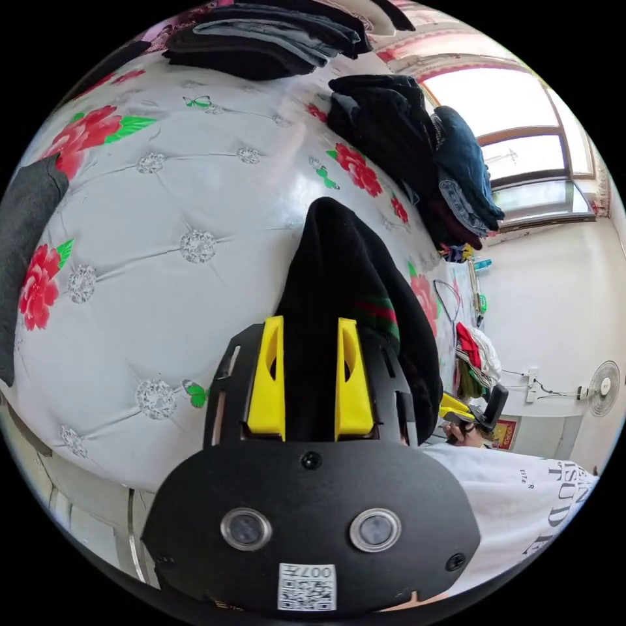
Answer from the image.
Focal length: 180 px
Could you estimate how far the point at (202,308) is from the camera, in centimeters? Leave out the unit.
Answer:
14.2
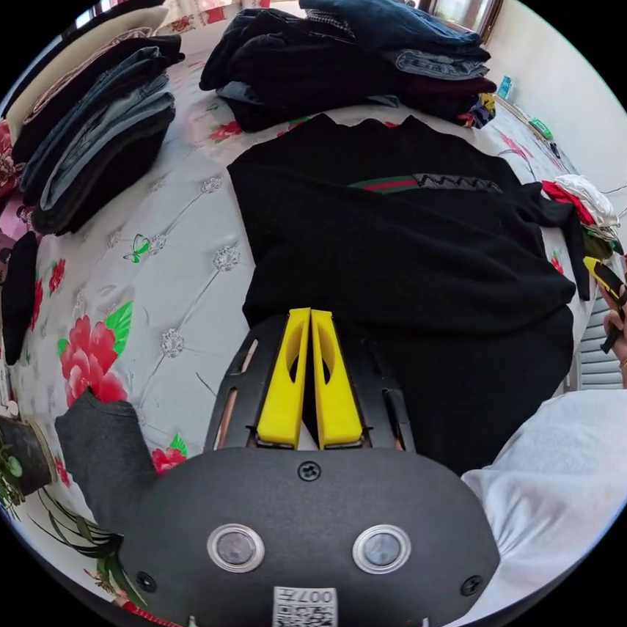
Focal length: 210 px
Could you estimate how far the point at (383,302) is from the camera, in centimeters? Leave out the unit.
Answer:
21.2
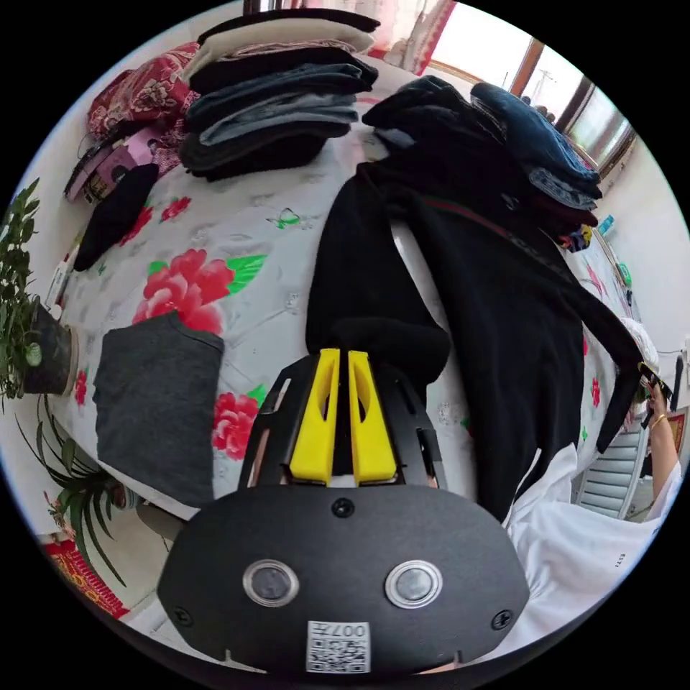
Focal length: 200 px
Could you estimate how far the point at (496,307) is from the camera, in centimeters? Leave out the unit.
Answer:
26.9
